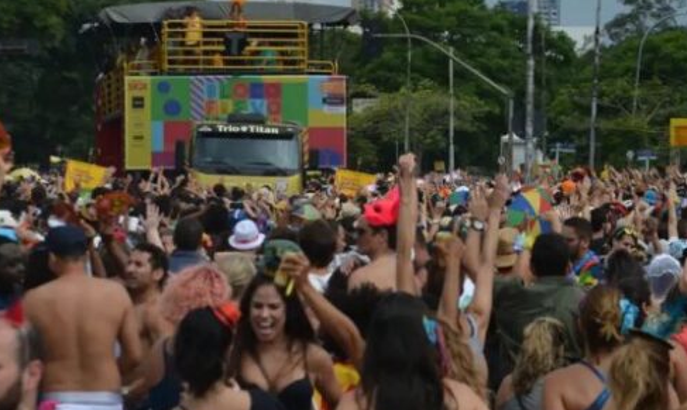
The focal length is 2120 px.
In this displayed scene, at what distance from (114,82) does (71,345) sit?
105ft

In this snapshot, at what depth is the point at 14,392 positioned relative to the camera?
5277mm

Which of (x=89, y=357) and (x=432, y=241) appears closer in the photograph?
(x=89, y=357)

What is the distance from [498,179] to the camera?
11.0 m

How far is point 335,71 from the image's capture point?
38692 millimetres

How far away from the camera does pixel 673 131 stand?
50.6 metres

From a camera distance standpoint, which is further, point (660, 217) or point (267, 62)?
point (267, 62)

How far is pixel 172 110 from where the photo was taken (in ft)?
117

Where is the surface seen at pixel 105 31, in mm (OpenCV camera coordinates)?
(-4999, -3640, 44326)

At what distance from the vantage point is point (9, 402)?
5280 mm

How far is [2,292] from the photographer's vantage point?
9328 millimetres

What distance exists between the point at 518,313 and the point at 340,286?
120cm

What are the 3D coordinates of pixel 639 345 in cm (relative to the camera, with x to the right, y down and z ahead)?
(101, 48, 729)

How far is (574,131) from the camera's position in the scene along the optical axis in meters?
75.7

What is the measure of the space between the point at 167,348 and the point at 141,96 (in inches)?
1103

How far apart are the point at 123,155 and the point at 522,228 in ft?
77.2

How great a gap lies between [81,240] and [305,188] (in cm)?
2442

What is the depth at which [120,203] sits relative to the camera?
44.3 feet

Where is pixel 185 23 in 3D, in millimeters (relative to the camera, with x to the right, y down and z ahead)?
(-2805, -3232, 37579)

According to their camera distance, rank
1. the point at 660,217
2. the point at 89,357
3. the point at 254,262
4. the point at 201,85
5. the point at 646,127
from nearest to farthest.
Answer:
the point at 89,357 < the point at 254,262 < the point at 660,217 < the point at 201,85 < the point at 646,127

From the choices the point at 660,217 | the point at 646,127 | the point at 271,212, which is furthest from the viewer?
the point at 646,127

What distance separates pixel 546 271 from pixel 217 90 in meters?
25.2

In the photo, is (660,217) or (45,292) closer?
(45,292)
